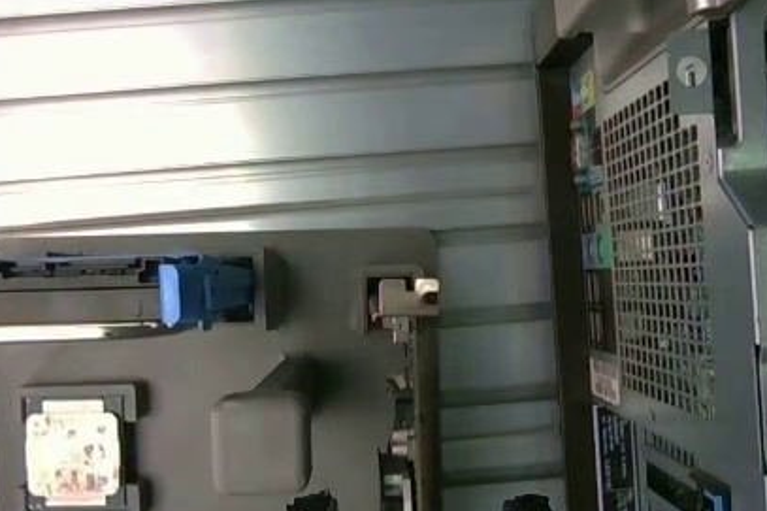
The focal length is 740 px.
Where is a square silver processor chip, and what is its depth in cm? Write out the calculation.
Location: (72, 444)
Opposite edges: (73, 402), (73, 506)
Apparent span = 506 - 402 = 104 px
Physical span ≈ 4.8 cm
Depth = focal length · physical span / apparent span = 740 · 4.8 / 104 = 34.2 cm
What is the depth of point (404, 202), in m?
0.365
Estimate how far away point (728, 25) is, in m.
0.214
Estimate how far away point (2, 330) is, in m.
0.211
